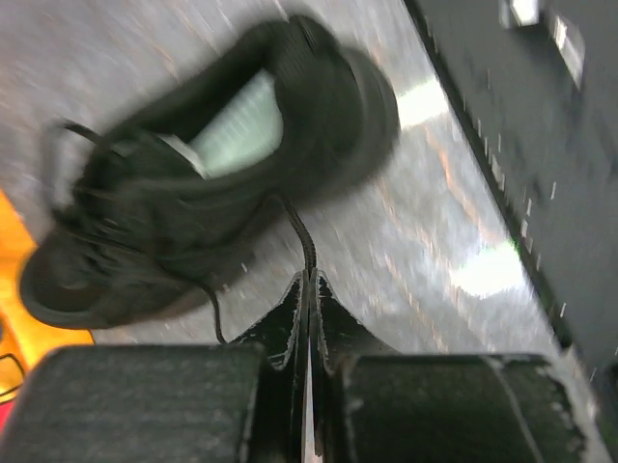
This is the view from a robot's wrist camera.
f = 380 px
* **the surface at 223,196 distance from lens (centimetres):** 17.8
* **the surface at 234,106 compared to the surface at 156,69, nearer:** surface at 234,106
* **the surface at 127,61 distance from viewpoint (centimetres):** 29.4
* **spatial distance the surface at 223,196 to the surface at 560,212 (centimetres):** 19.6
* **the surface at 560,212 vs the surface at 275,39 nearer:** surface at 275,39
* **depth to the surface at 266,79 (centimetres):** 20.8
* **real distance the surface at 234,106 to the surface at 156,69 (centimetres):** 11.8
